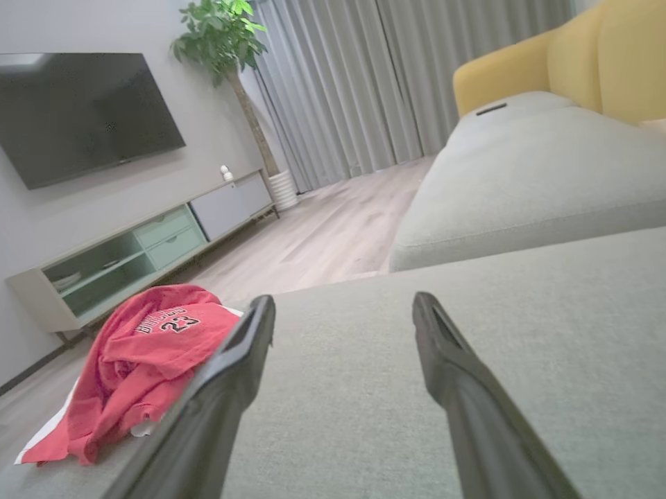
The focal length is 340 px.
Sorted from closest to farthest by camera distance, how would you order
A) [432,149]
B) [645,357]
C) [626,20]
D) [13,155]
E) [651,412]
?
[651,412] → [645,357] → [626,20] → [13,155] → [432,149]

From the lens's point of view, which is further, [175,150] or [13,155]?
[175,150]

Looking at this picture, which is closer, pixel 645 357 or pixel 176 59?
pixel 645 357

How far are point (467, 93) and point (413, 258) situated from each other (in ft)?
8.125

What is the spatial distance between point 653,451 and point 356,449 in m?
0.161

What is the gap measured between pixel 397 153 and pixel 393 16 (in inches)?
49.35

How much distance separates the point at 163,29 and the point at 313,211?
1968mm

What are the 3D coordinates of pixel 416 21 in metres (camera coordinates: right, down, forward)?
(0.780, -2.121, 3.306)

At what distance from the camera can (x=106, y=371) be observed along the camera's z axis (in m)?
0.344

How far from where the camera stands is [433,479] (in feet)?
0.591

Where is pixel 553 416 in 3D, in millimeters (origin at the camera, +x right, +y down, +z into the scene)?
(128, 97, 186)

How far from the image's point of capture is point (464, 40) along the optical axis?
3227 mm

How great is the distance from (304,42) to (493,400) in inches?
169.21

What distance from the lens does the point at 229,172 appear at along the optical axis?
133.27 inches

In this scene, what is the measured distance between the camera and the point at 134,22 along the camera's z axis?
275.8cm

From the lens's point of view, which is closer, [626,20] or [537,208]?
[537,208]

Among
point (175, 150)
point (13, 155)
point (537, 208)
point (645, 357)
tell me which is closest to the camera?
point (645, 357)

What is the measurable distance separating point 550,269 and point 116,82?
2988mm

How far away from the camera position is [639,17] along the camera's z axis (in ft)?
2.766

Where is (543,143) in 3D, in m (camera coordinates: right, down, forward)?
(0.516, -0.260, 0.842)

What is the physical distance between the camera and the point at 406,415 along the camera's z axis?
0.225 metres

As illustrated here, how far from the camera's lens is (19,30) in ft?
6.701

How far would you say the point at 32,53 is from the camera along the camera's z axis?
2035 millimetres
